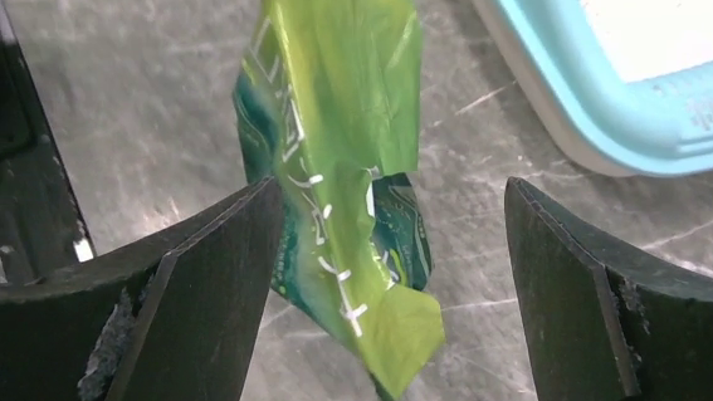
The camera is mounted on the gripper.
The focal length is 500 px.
Q1. After going 20 cm forward, am I still short of the green pouch? (Y/N)
A1. N

Q2. Looking at the image, is the green pouch situated on the gripper's left or right?
A2. Left, as far as I can tell.

